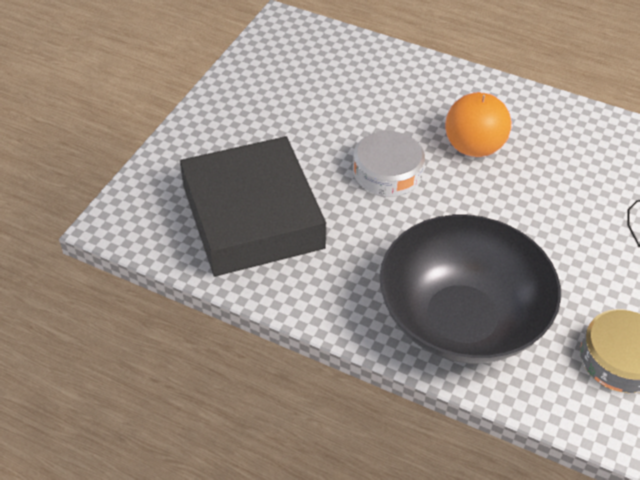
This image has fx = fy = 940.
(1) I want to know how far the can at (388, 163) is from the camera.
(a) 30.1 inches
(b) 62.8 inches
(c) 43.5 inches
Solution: c
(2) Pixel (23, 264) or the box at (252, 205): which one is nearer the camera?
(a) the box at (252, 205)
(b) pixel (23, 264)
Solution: a
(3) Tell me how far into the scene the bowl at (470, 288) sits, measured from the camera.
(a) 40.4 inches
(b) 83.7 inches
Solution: a
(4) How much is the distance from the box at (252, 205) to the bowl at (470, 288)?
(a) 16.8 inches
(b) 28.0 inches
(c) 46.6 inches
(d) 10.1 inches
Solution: d
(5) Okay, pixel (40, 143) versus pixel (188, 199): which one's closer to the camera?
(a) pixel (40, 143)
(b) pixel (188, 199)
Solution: b
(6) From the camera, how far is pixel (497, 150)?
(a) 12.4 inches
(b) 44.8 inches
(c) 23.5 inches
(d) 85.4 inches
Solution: b
